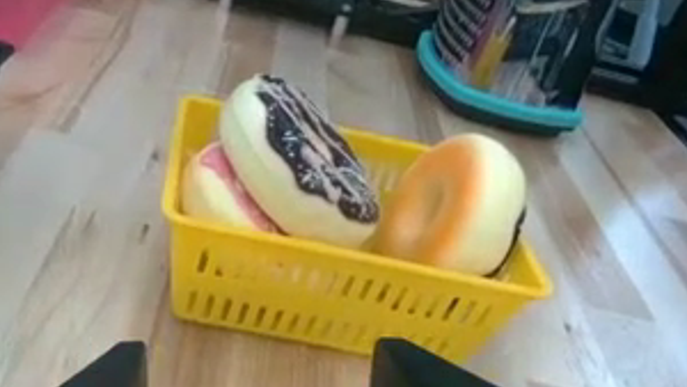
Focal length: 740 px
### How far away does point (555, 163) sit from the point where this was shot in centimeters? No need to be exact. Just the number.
58

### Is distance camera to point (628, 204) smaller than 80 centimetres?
Yes

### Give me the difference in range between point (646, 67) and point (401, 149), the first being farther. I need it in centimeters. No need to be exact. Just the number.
40

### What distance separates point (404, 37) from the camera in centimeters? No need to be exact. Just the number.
73

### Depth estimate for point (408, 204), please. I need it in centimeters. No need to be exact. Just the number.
34

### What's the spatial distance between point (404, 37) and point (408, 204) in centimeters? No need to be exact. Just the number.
42

